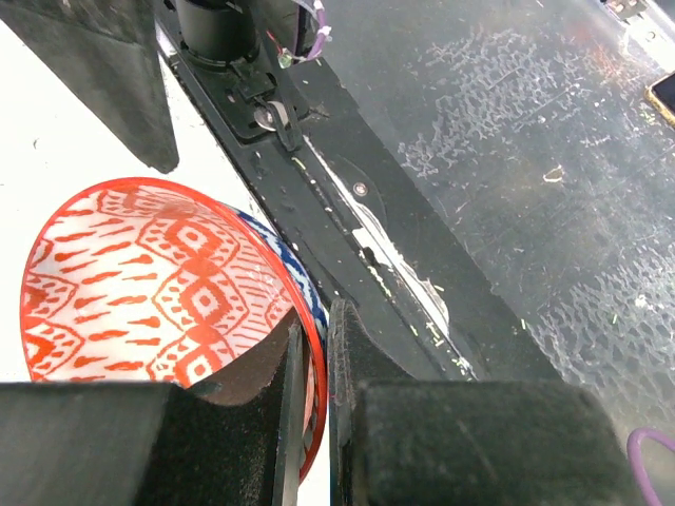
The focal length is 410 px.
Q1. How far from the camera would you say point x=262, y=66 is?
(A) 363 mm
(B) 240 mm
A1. A

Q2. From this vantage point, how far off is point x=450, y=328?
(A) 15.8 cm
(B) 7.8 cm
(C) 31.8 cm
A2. C

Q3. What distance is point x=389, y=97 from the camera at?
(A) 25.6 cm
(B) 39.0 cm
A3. B

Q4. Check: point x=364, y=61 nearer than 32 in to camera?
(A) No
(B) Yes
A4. B

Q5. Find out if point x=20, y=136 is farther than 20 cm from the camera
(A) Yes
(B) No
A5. A

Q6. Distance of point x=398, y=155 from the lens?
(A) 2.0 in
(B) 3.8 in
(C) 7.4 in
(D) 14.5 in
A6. D

